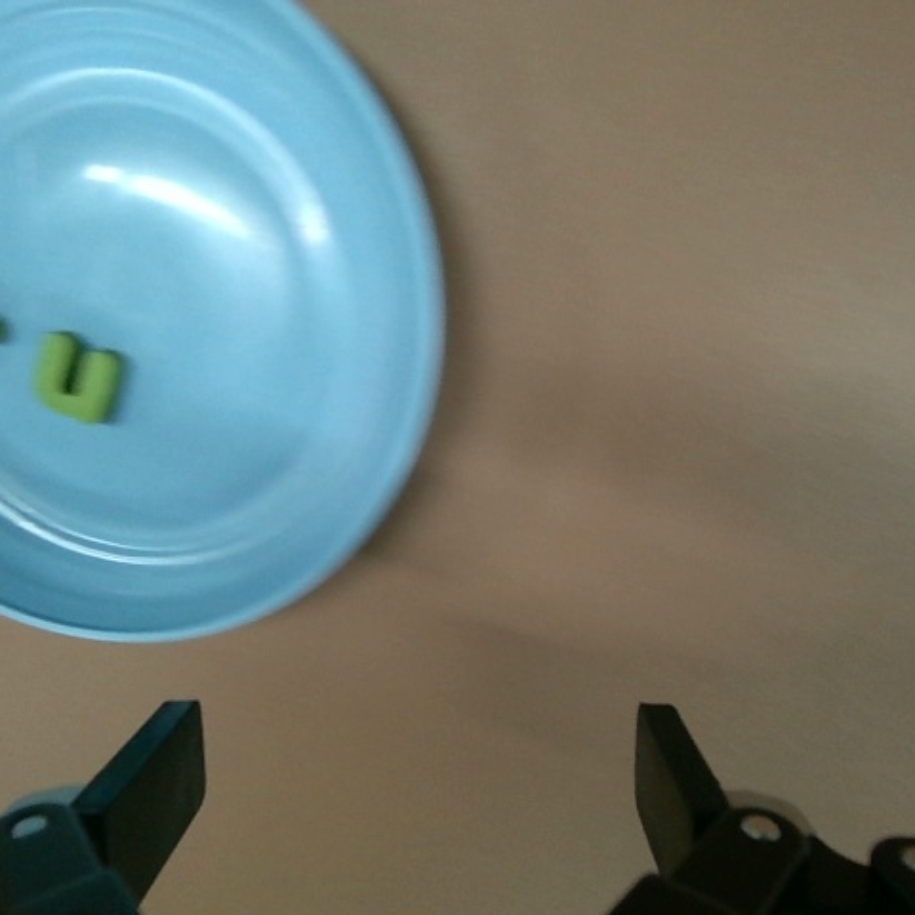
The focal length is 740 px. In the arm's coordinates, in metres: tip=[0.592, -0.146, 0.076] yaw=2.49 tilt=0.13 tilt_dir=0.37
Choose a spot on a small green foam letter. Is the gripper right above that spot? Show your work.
Small green foam letter: at (75, 376)
Where the gripper would land: (451, 603)
Gap right in the picture ≈ -0.116 m
Gap up in the picture ≈ 0.078 m
Picture right, in the arm's axes = (cos(yaw), sin(yaw)) = (cos(2.49), sin(2.49)) = (-0.795, 0.606)
Picture up, in the arm's axes = (-sin(yaw), cos(yaw)) = (-0.606, -0.795)
Move = gap right × picture right + gap up × picture up = -0.116 × (-0.795, 0.606) + 0.078 × (-0.606, -0.795) = (0.045, -0.132) m
Target = tip + move = (0.592, -0.146) + (0.045, -0.132) = (0.637, -0.278) m
Length of the move = √(0.045² + (-0.132)²) = 0.139 m
Lined up (within 0.02 m)? 0.139 ≥ 0.02, so no
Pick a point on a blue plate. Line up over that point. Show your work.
Blue plate: at (174, 182)
Where the gripper would land: (451, 603)
Gap right in the picture ≈ -0.077 m
Gap up in the picture ≈ 0.135 m
Picture right, in the arm's axes = (cos(yaw), sin(yaw)) = (cos(2.49), sin(2.49)) = (-0.795, 0.606)
Picture up, in the arm's axes = (-sin(yaw), cos(yaw)) = (-0.606, -0.795)
Move = gap right × picture right + gap up × picture up = -0.077 × (-0.795, 0.606) + 0.135 × (-0.606, -0.795) = (-0.021, -0.154) m
Target = tip + move = (0.592, -0.146) + (-0.021, -0.154) = (0.571, -0.300) m
Length of the move = √((-0.021)² + (-0.154)²) = 0.155 m
Already lined up (within 0.02 m)? 0.155 ≥ 0.02, so no
